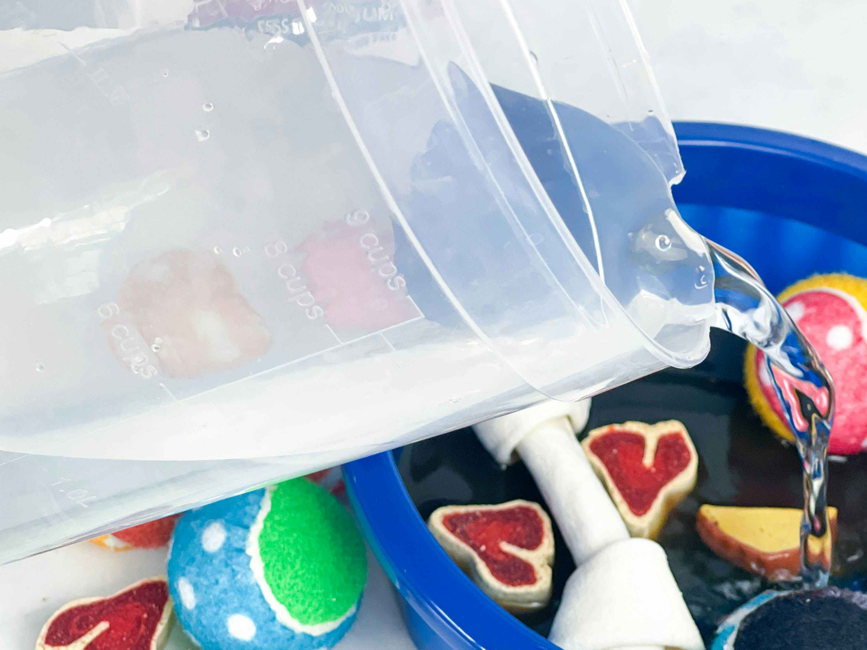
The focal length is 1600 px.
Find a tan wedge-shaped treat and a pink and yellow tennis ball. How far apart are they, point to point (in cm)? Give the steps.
Tan wedge-shaped treat: at (757, 537), depth ≈ 54.9 cm
Pink and yellow tennis ball: at (853, 357), depth ≈ 56.3 cm
Gap across the image ≈ 7.1 cm
Depth gap = 56.3 - 54.9 = 1.4 cm
Total distance = sqrt(gap across the image^2 + depth gap^2) = sqrt(7.1^2 + 1.4^2) = 7.2 cm
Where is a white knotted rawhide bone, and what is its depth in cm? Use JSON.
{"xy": [604, 554], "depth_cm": 51.4}
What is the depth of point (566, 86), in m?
0.441
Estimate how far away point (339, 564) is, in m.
0.517
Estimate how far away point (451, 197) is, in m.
0.392
